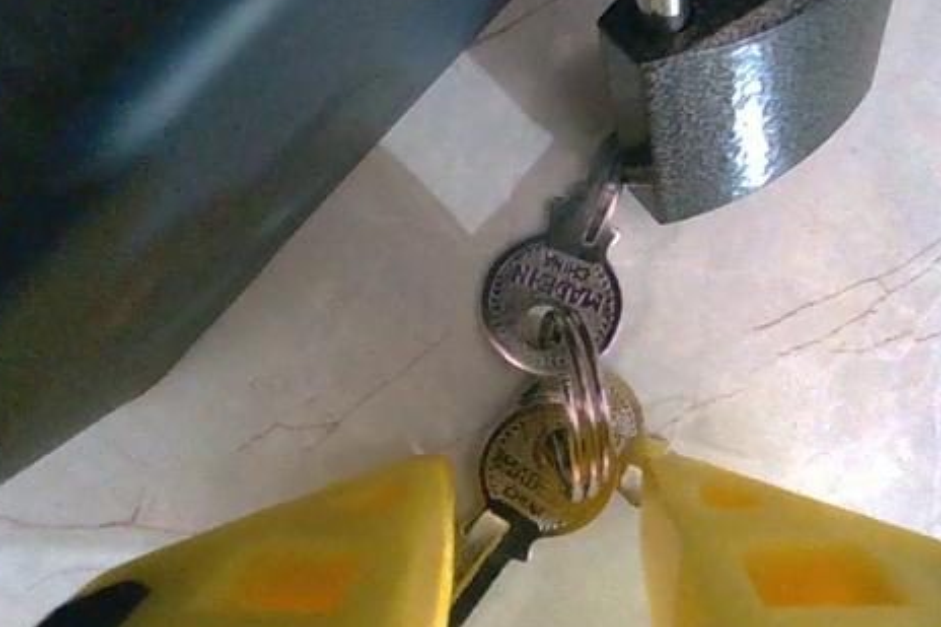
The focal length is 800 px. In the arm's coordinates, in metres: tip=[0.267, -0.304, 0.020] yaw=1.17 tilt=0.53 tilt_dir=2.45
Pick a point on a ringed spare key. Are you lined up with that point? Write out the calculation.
Ringed spare key: pixel (530, 469)
Spot straight below the gripper: (548, 496)
Error right in the picture: about -0.002 m
Error up in the picture: about 0.003 m
Picture right, in the arm's axes = (cos(yaw), sin(yaw)) = (cos(1.17), sin(1.17)) = (0.390, 0.921)
Picture up, in the arm's axes = (-sin(yaw), cos(yaw)) = (-0.921, 0.390)
Move = error right * picture right + error up * picture up = -0.002 * (0.390, 0.921) + 0.003 * (-0.921, 0.390) = (-0.004, -0.001) m
New position = tip + move = (0.267, -0.304) + (-0.004, -0.001) = (0.263, -0.305) m
Length of the move = sqrt((-0.004)^2 + (-0.001)^2) = 0.004 m
Lined up (within 0.02 m)? 0.004 < 0.02, so yes
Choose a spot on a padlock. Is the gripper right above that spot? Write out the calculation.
Padlock: pixel (757, 74)
Spot straight below the gripper: (548, 496)
Error right in the picture: about 0.015 m
Error up in the picture: about 0.046 m
Picture right, in the arm's axes = (cos(yaw), sin(yaw)) = (cos(1.17), sin(1.17)) = (0.390, 0.921)
Picture up, in the arm's axes = (-sin(yaw), cos(yaw)) = (-0.921, 0.390)
Move = error right * picture right + error up * picture up = 0.015 * (0.390, 0.921) + 0.046 * (-0.921, 0.390) = (-0.037, 0.032) m
New position = tip + move = (0.267, -0.304) + (-0.037, 0.032) = (0.230, -0.272) m
Length of the move = sqrt((-0.037)^2 + 0.032^2) = 0.049 m
Lined up (within 0.02 m)? 0.049 >= 0.02, so no
